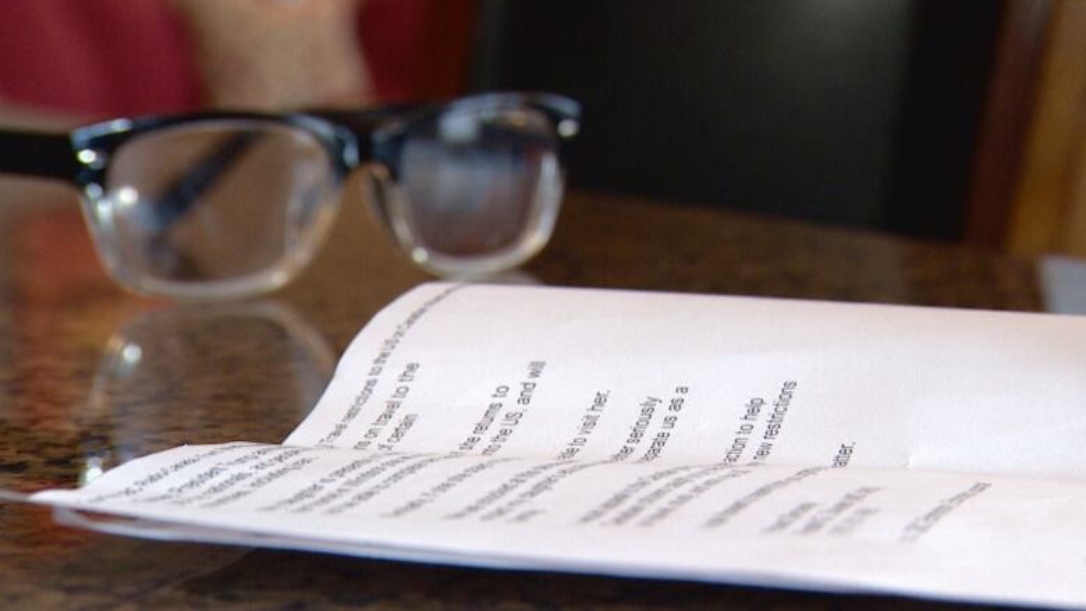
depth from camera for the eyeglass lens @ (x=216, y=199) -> It's 53.0 centimetres away.
